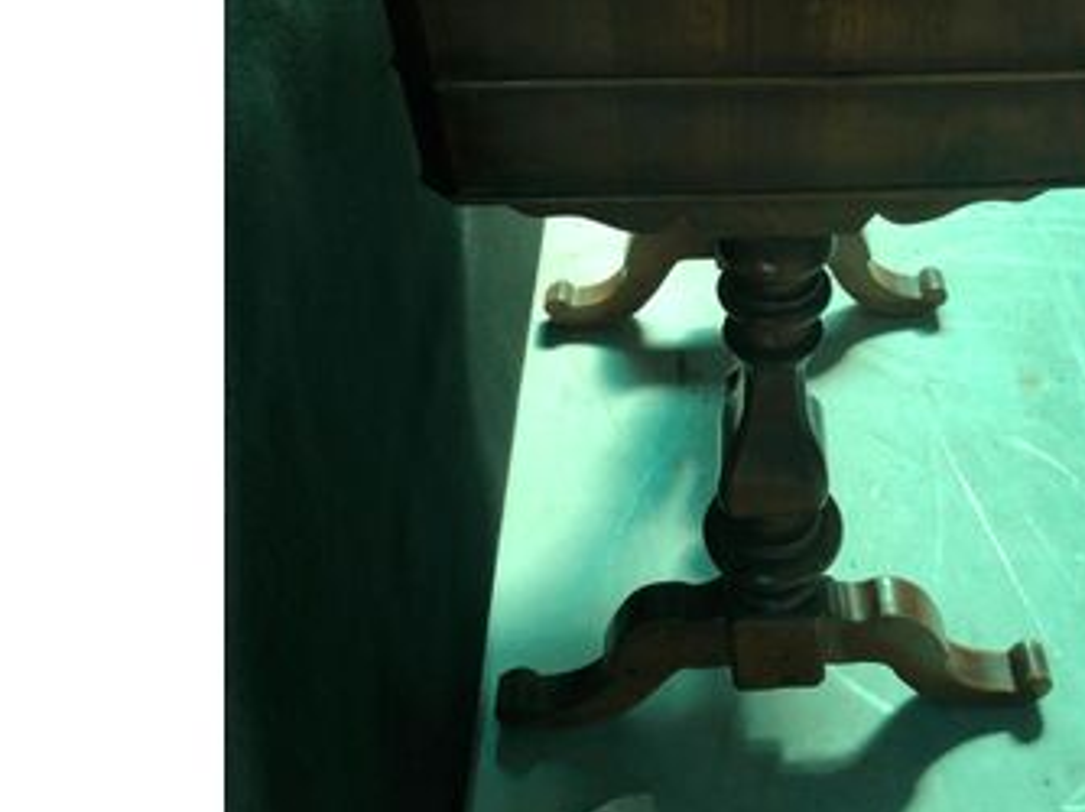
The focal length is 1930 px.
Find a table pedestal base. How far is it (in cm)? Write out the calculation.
Position in the image: (771, 654)
Edges: (505, 680), (1037, 647)
Span in the image = √((1037 − 505)² + (680 − 647)²) = 533 px
Physical span ≈ 43.5 cm
Depth = focal length × physical span / span in the image = 1930 × 43.5 / 533 = 157.5 cm
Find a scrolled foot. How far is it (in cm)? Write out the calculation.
Position in the image: (927, 644)
Edges: (829, 605), (1044, 693)
Span in the image = √((1044 − 829)² + (693 − 605)²) = 232 px
Physical span ≈ 19.0 cm
Depth = focal length × physical span / span in the image = 1930 × 19.0 / 232 = 158.1 cm
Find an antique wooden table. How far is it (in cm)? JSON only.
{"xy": [771, 14], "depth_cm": 106.6}
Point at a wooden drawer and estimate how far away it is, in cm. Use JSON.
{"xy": [781, 17], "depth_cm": 106.6}
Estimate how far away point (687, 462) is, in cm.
188.5
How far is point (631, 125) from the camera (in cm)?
111.2
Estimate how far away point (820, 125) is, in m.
1.12
